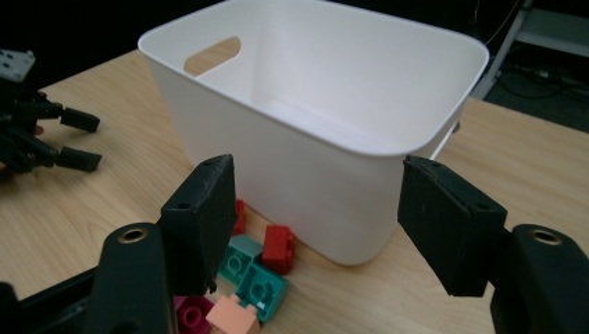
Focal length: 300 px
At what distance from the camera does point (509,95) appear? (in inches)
About 63.5 in from the camera.
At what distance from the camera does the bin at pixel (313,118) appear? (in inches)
About 15.8 in from the camera.
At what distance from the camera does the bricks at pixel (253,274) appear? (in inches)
About 9.5 in from the camera.
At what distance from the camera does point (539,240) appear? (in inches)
About 2.5 in from the camera.
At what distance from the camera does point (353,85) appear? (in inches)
About 13.6 in from the camera.
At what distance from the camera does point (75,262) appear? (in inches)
About 10.9 in from the camera.
